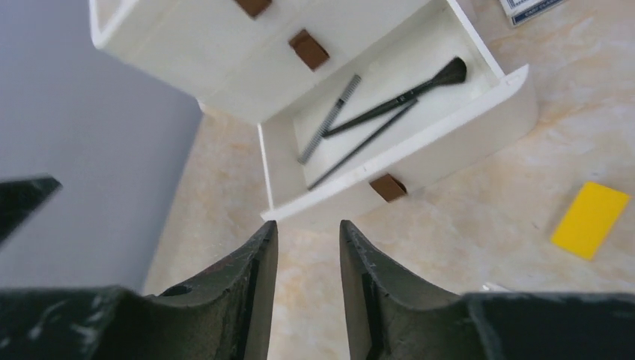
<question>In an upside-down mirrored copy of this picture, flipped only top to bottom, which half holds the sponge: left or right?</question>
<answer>right</answer>
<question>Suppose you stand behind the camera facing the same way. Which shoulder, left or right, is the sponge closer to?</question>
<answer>right</answer>
